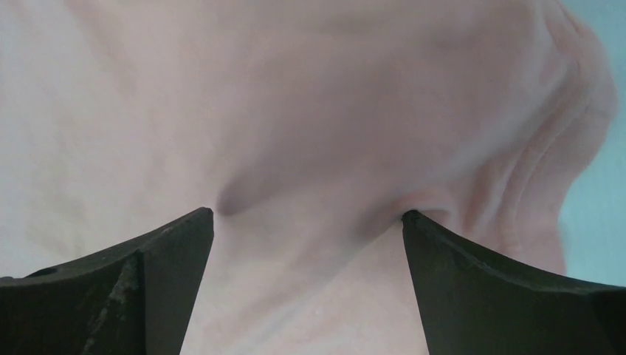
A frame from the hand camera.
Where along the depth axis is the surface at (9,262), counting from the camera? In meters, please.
About 0.188 meters.
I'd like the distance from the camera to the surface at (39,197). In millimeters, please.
Somewhere near 169 millimeters.
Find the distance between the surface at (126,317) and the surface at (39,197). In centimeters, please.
roughly 13.3 centimeters
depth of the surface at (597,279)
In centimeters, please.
Maybe 15.6 centimeters.
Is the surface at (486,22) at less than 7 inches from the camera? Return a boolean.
true
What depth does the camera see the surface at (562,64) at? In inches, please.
Depth: 4.8 inches.
